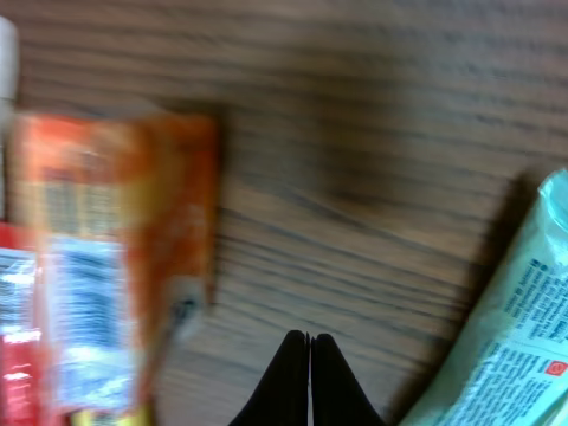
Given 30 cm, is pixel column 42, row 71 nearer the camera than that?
yes
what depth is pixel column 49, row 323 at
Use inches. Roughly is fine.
4 in
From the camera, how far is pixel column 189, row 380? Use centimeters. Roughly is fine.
16 cm
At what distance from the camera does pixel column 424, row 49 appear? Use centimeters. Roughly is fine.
11 cm
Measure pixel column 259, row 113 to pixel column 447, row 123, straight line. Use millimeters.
59 mm
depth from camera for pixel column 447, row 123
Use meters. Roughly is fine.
0.11 m
